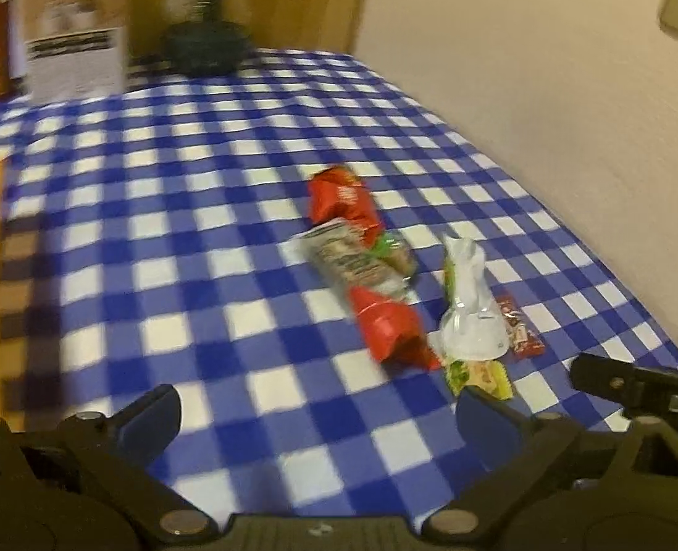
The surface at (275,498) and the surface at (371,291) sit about 5.2in from each other.
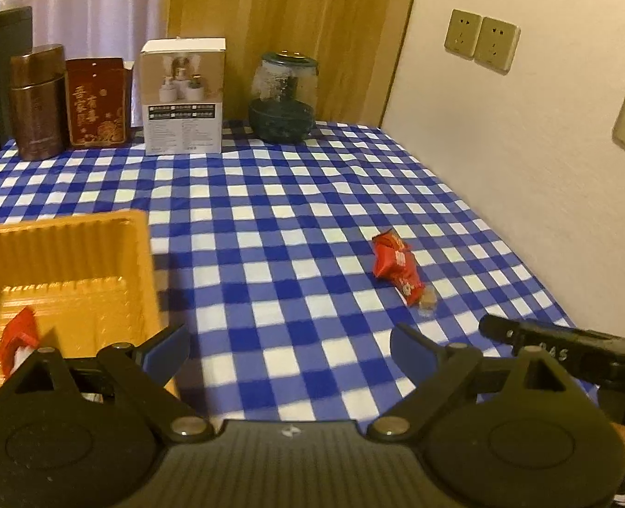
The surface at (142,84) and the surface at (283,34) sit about 11.9in from each other.
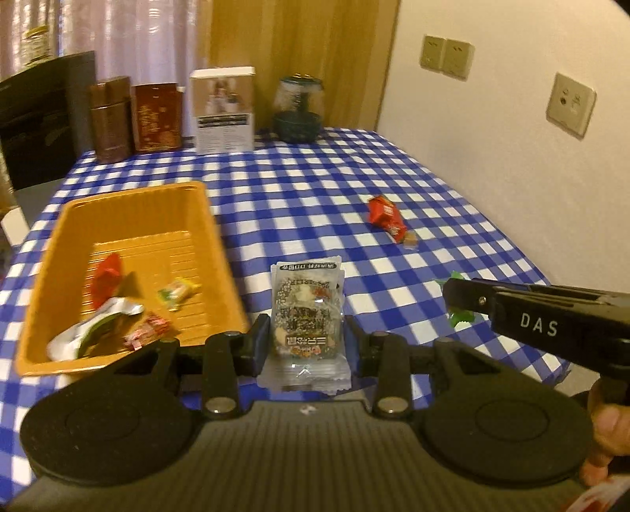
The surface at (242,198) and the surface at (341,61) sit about 20.4in from each other.
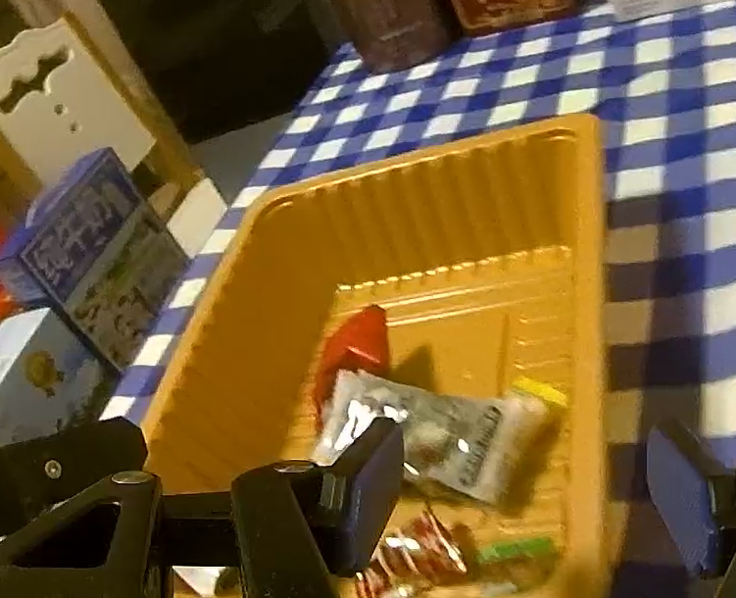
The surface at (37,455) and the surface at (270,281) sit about 10.1in from each other.
